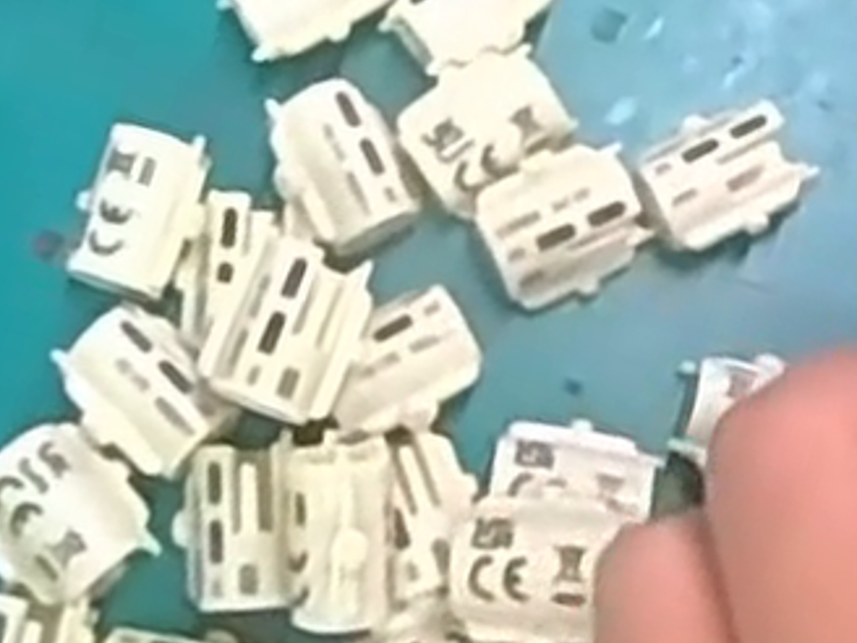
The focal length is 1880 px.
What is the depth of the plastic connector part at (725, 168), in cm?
26.5
